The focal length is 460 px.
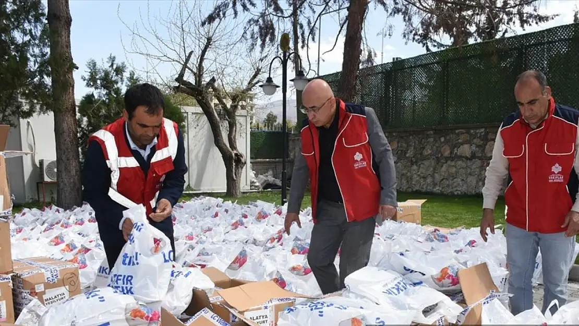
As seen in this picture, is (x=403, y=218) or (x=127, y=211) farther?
(x=403, y=218)

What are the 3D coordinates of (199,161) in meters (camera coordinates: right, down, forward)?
(-2.84, -0.05, 14.55)

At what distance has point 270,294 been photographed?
2.26m

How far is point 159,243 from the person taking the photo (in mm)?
2340

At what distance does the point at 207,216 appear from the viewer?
6727mm

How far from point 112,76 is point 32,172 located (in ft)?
11.1

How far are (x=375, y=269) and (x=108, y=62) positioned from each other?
32.1ft

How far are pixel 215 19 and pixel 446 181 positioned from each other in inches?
264

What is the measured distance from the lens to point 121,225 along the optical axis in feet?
7.75

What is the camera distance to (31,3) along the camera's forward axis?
8.81 metres

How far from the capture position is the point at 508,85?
10.0m

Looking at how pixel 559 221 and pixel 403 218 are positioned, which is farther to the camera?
pixel 403 218

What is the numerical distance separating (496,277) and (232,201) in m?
8.40

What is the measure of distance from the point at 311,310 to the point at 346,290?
0.28m

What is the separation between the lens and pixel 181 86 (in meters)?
11.9

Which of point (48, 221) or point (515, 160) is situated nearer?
point (515, 160)

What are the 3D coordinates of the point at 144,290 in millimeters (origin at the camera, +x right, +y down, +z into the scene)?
(-705, 622, 2242)

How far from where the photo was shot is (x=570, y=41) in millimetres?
8875

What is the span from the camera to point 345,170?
272cm

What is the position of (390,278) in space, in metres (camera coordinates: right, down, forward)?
(0.45, 0.51, 2.04)

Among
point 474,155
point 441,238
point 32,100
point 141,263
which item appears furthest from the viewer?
point 474,155

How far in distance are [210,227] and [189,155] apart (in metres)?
8.93

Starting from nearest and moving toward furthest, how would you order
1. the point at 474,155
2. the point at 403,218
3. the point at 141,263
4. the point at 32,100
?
the point at 141,263 < the point at 403,218 < the point at 32,100 < the point at 474,155
